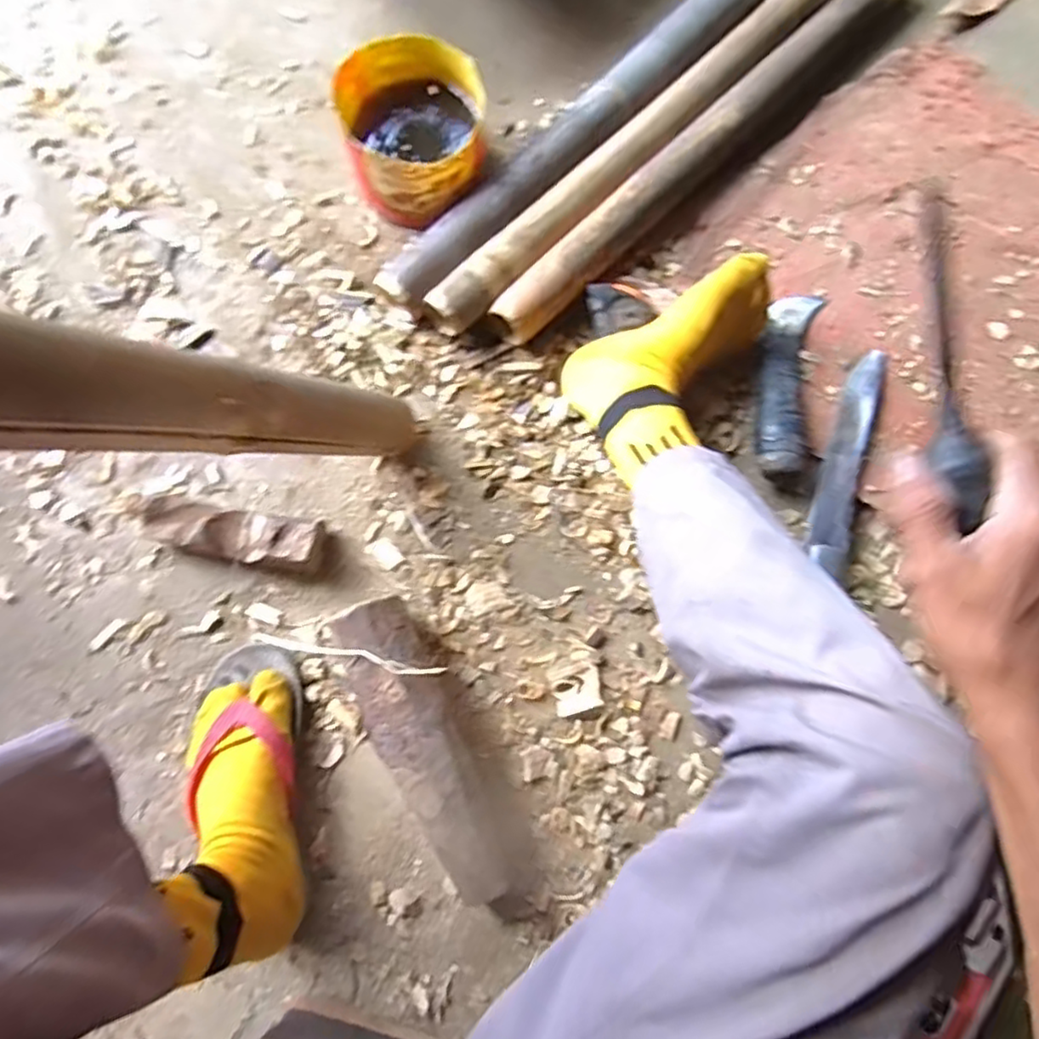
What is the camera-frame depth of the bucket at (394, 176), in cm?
70.9
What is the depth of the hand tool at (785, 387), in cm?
65.7
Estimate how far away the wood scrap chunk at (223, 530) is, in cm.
63.2
